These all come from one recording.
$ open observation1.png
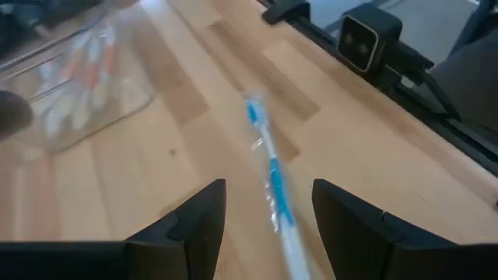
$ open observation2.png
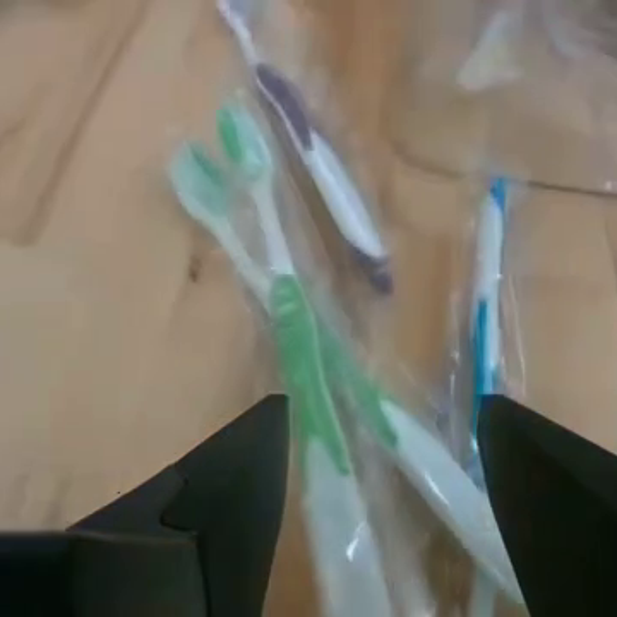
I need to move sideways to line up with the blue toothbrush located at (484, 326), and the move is 35 mm to the right.
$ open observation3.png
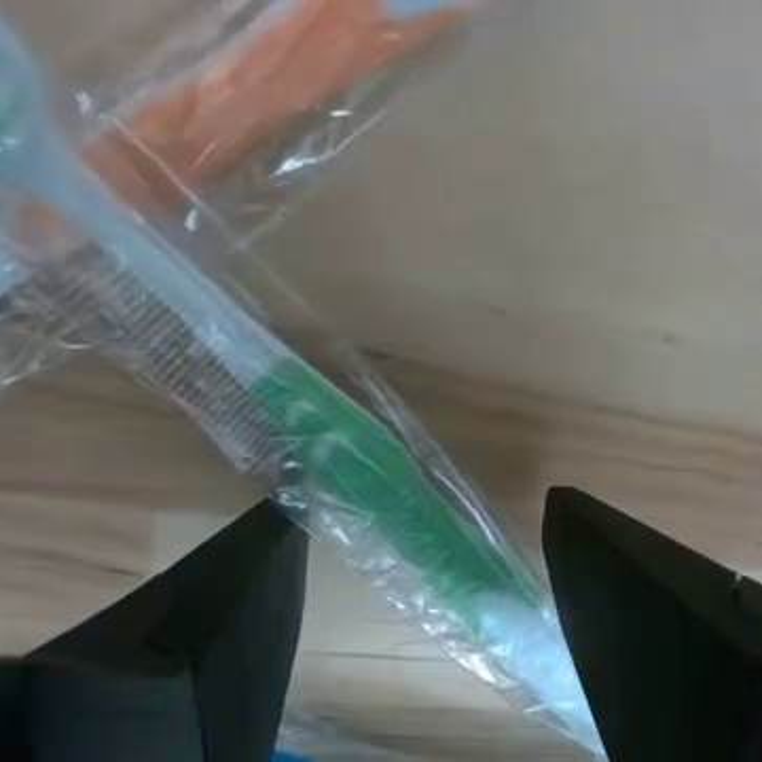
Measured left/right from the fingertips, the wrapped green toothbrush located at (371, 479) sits 11 mm to the left.
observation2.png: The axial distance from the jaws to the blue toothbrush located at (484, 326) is 72 mm.
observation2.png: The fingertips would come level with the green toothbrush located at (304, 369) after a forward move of 52 mm.
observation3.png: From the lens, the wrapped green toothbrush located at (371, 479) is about 101 mm away.
